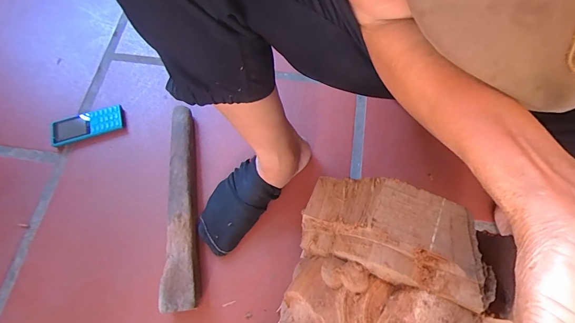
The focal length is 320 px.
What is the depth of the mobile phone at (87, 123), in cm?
59.3
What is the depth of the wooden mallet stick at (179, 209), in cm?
52.0
